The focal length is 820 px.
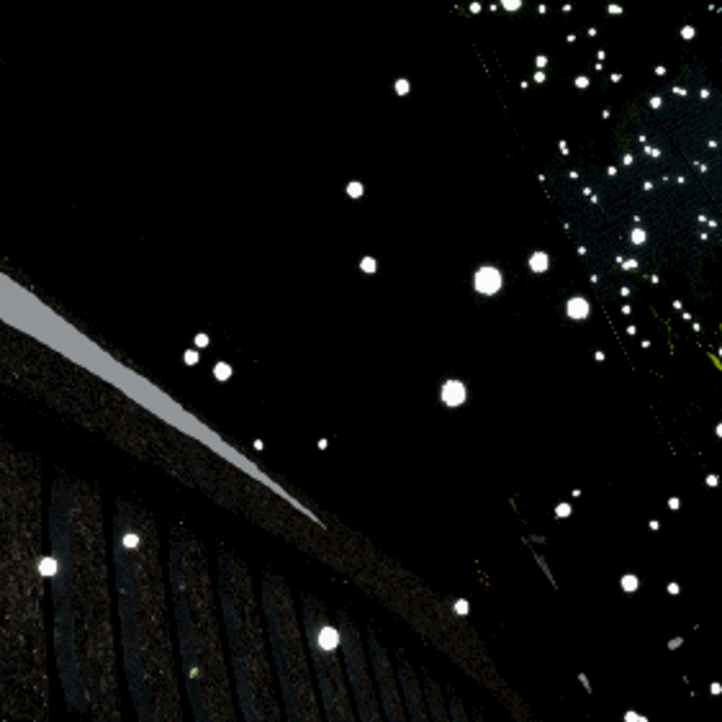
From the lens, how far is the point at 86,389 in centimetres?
761

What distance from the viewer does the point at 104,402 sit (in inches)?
306

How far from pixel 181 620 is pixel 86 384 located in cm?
214

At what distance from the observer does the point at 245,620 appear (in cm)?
803

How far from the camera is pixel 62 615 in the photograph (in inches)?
230

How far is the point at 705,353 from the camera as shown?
65.0 ft

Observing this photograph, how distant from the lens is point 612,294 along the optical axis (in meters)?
24.7

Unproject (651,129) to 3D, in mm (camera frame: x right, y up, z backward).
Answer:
(9189, 7246, -24103)

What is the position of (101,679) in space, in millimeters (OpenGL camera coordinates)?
(-1571, -1909, -5986)

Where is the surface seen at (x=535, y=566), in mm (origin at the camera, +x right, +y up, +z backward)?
(3006, -3265, -14382)

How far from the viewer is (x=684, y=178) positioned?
2386 cm

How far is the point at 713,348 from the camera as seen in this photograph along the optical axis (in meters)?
18.4

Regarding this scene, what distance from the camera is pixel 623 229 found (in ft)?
79.9
